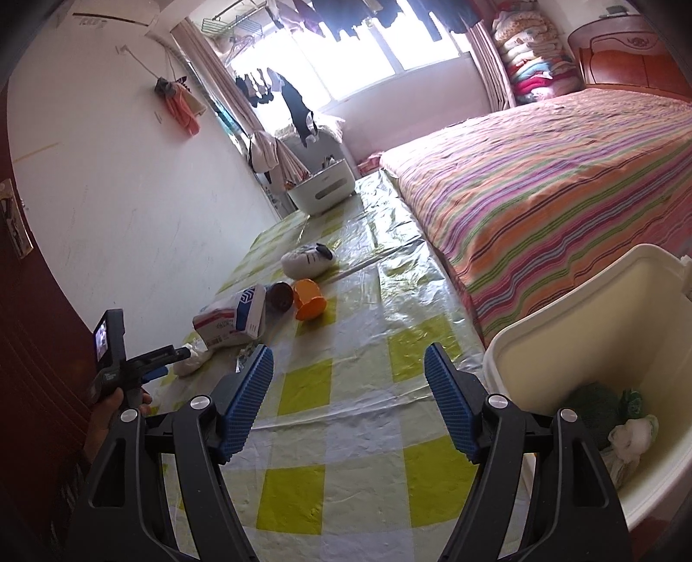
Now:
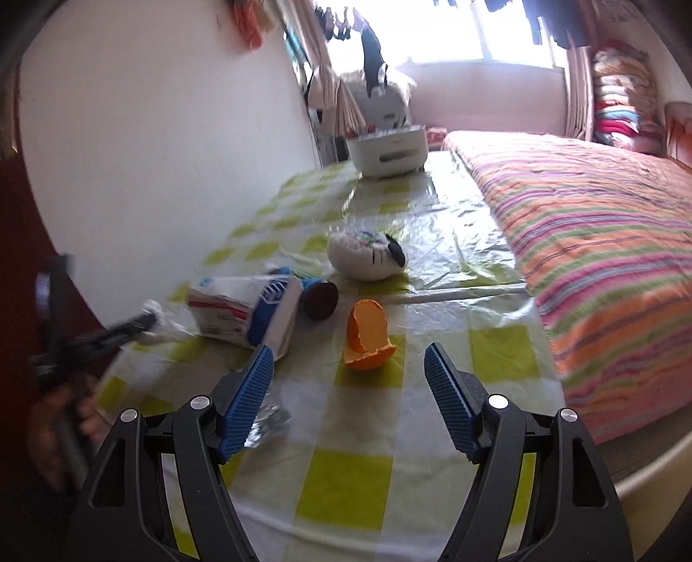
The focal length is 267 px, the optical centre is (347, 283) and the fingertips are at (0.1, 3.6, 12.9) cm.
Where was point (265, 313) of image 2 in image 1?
[244, 309]
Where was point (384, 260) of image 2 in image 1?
[316, 259]
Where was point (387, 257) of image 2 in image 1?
[318, 256]
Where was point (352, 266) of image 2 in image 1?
[296, 270]
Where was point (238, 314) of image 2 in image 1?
[228, 315]
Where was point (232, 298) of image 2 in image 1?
[223, 307]
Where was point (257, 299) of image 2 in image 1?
[238, 302]
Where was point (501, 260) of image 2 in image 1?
[406, 229]
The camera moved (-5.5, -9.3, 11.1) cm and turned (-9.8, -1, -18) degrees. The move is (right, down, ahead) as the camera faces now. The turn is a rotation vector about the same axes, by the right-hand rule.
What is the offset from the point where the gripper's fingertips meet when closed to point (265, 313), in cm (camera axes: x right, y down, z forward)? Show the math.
Match in image 1: (244, 309)
Lens distortion: small
Corrected for the turn = (244, 309) rotated by (9.8, 1, 18) degrees = (253, 231)
Disparity in y = 231 - 313 = -82 px
Pixels from centre = 231 - 283 = -52 px
Depth = (focal length · move down - pixels from centre · move ahead) / disparity = (267 · (-9.3) - (-52) · 11.1) / (-82) = (-2483.1 - (-577.2)) / (-82) = -1905.9 / (-82) = 23.2 cm
Right of the camera ≈ -7.5 cm
Down from the camera ≈ 2.7 cm
From the fingertips = (right, down, depth) - fingertips = (-7.5, 2.7, 23.2) - (0.1, 3.6, 12.9) = (-7.6, -0.9, 10.3) cm
Is that point where the fingertips would close? no
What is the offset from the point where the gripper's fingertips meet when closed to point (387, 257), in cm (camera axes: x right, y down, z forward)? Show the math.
Match in image 1: (318, 256)
Lens distortion: small
Corrected for the turn = (318, 256) rotated by (9.8, 1, 18) degrees = (339, 202)
Disparity in y = 202 - 257 = -55 px
Pixels from centre = 202 - 283 = -81 px
Depth = (focal length · move down - pixels from centre · move ahead) / disparity = (267 · (-9.3) - (-81) · 11.1) / (-55) = (-2483.1 - (-899.1)) / (-55) = -1584 / (-55) = 28.8 cm
Right of the camera = (x - centre x) · depth / focal length = (387 - 347) · 28.8 / 267 = 4.3 cm
Down from the camera = (y - centre y) · depth / focal length = (257 - 283) · 28.8 / 267 = -2.8 cm
From the fingertips = (right, down, depth) - fingertips = (4.3, -2.8, 28.8) - (0.1, 3.6, 12.9) = (4.2, -6.4, 15.9) cm
Is that point where the fingertips would close? no
